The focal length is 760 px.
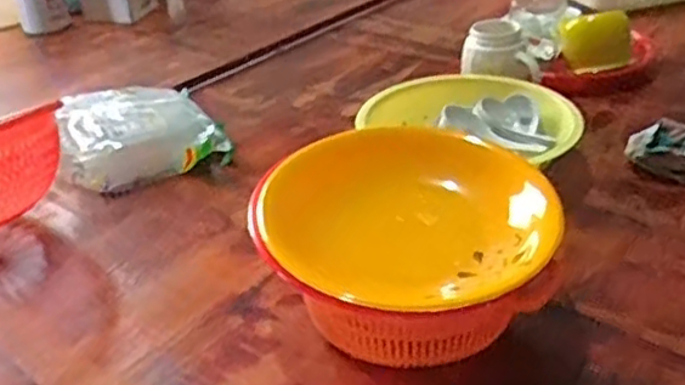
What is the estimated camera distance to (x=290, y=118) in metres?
1.065

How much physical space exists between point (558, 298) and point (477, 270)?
120 mm

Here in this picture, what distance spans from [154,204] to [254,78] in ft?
1.203

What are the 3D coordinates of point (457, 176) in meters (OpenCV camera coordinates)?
(0.101, -0.014, 0.673)

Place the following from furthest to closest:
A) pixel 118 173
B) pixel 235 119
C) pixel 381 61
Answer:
pixel 381 61
pixel 235 119
pixel 118 173

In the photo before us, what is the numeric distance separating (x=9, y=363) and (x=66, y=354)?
53mm

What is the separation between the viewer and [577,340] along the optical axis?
0.632 m

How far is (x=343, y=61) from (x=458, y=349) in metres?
0.721

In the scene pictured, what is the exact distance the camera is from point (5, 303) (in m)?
0.791

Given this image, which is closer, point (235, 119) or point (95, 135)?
point (95, 135)

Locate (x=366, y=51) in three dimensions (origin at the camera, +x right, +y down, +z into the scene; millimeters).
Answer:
(39, -235, 1268)

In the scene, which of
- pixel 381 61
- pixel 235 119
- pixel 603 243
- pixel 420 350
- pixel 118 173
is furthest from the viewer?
pixel 381 61

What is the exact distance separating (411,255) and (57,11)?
103.9cm

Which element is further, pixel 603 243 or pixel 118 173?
pixel 118 173

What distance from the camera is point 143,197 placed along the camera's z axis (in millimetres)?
919

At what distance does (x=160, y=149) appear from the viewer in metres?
0.891

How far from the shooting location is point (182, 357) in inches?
26.04

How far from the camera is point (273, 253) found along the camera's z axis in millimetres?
589

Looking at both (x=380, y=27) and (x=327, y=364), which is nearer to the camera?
(x=327, y=364)

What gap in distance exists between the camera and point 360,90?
1148 mm

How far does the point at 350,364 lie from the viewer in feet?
2.075

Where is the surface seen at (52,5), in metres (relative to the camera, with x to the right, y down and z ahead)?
(-0.530, -0.342, 1.392)

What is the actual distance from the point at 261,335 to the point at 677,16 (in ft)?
3.031
